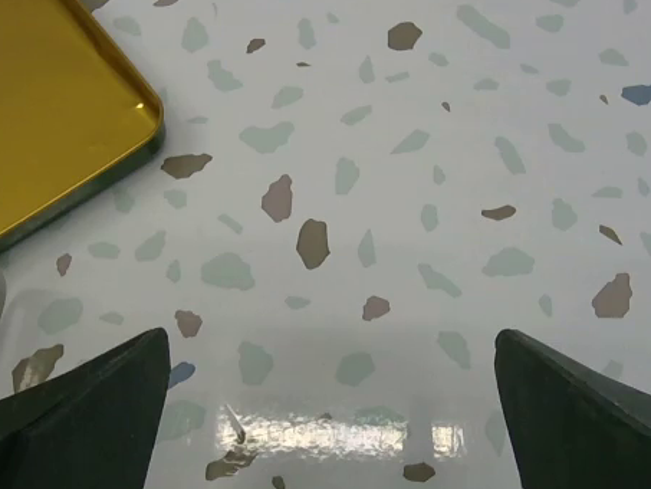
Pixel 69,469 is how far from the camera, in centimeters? 9.3 cm
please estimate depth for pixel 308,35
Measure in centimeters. 25.9 cm
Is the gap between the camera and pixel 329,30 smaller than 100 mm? nope
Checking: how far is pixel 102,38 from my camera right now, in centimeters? 24.1 cm
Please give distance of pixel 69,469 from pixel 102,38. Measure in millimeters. 199 mm
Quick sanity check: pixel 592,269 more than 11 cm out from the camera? yep
